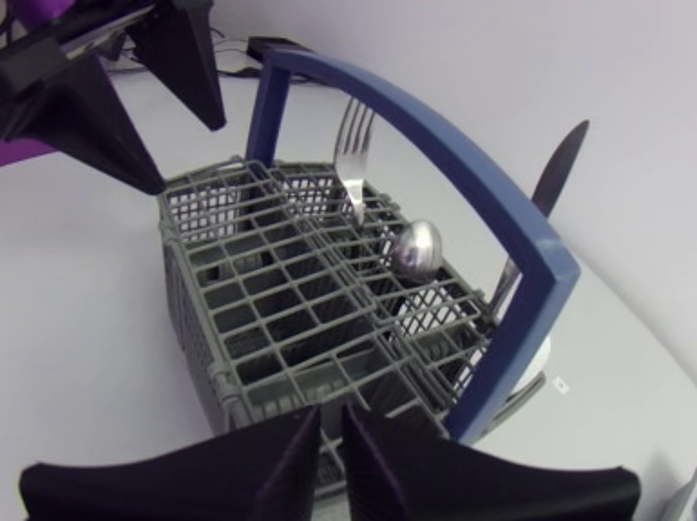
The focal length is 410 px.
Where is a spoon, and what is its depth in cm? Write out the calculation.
Pixel: (415, 245)
Edges: (397, 272), (438, 231)
Apparent size = sqrt((438 - 397)^2 + (272 - 231)^2) = 58 px
True size: about 3.1 cm
Distance from the camera = focal length * true size / apparent size = 410 * 3.1 / 58 = 21.9 cm
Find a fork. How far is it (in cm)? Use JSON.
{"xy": [353, 129], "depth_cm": 21.7}
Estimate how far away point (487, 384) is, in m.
0.13
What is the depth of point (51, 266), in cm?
32.3
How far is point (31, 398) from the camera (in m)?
0.23
